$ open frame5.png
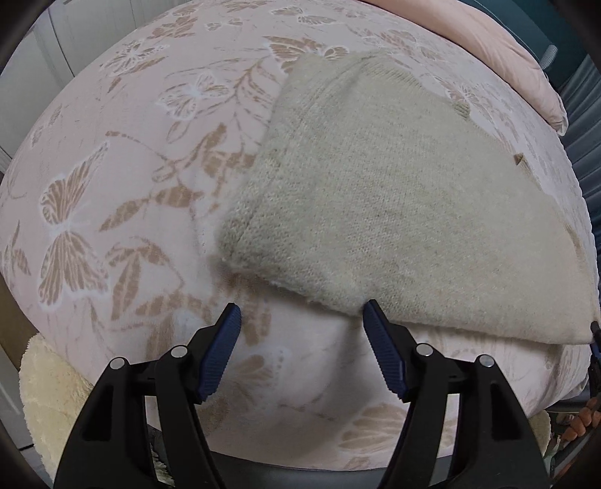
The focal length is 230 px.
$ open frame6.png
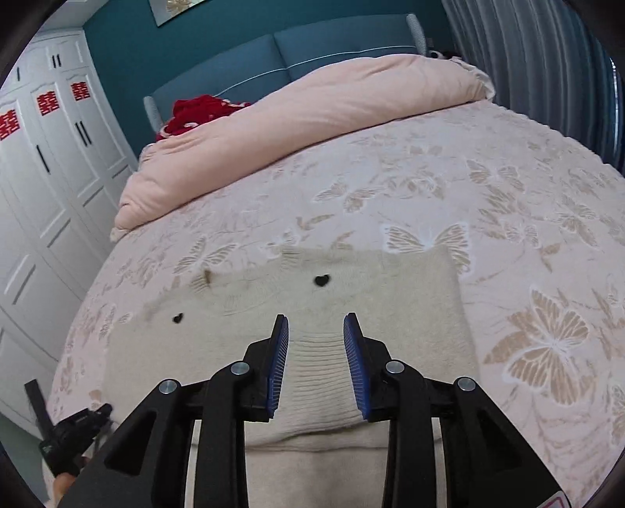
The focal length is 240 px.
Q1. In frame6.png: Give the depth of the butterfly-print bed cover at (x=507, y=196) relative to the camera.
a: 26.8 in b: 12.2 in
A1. b

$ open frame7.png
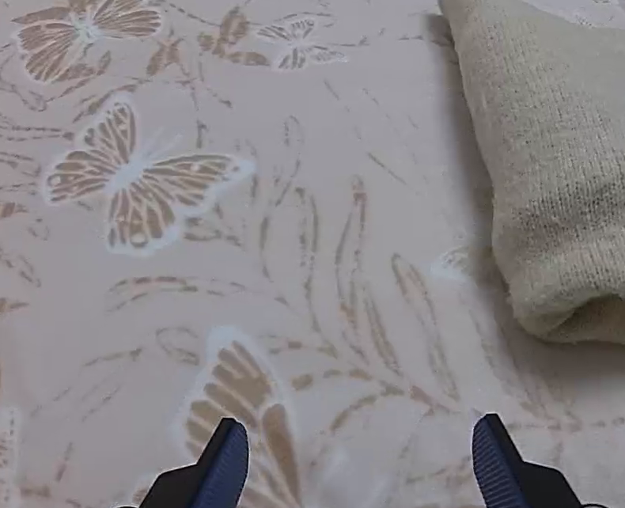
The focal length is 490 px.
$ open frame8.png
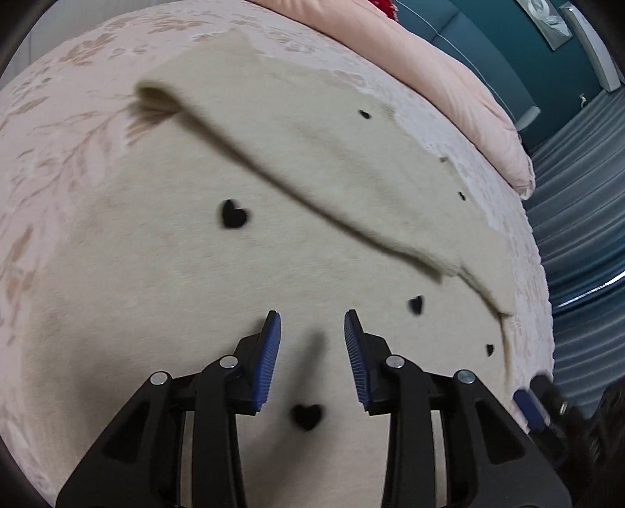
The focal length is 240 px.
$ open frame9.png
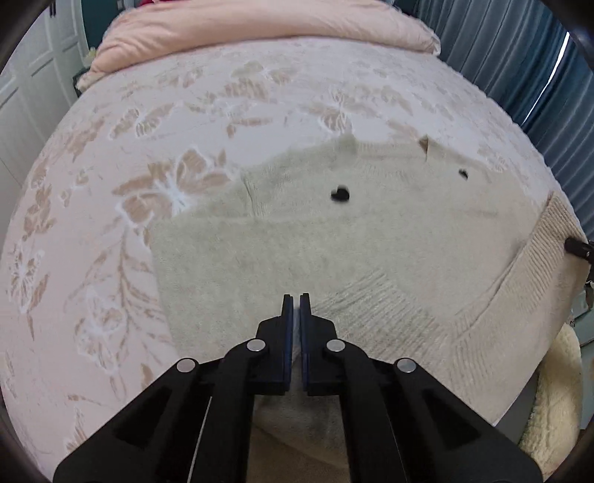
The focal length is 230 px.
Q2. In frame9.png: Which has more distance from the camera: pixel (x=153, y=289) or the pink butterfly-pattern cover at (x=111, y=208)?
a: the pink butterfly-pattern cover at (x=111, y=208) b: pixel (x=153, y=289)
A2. a

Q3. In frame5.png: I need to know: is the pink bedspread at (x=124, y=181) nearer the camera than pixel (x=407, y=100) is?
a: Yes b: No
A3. a

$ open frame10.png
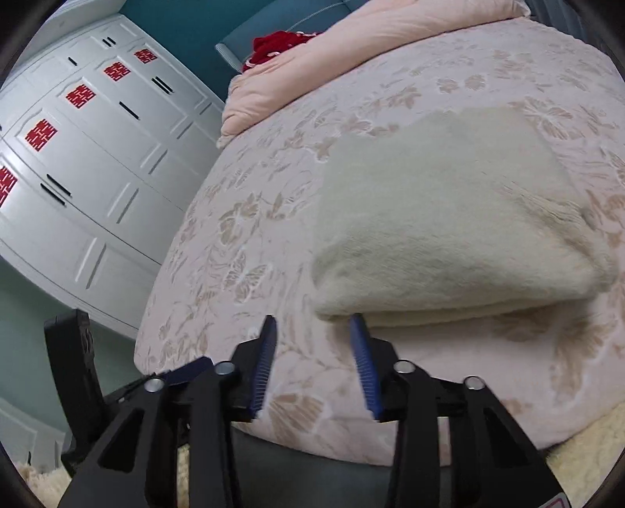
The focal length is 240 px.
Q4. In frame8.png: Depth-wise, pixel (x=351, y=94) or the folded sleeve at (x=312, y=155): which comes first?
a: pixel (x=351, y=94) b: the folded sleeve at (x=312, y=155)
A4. b

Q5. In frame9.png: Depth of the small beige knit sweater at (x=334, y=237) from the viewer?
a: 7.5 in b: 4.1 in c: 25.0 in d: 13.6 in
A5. a

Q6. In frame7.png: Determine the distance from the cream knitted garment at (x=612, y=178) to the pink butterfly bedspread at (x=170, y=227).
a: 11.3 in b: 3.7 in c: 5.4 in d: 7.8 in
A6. d

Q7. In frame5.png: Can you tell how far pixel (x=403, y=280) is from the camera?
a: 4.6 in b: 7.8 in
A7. a

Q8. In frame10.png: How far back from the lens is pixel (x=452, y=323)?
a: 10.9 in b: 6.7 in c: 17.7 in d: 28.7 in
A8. b

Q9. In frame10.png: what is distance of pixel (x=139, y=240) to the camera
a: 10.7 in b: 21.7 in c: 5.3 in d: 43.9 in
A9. d

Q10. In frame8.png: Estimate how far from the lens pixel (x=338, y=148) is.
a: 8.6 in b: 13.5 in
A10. a

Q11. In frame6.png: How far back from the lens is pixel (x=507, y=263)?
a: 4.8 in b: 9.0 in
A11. b

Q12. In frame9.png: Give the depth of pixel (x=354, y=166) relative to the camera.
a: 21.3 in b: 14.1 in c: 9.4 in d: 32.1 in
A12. c

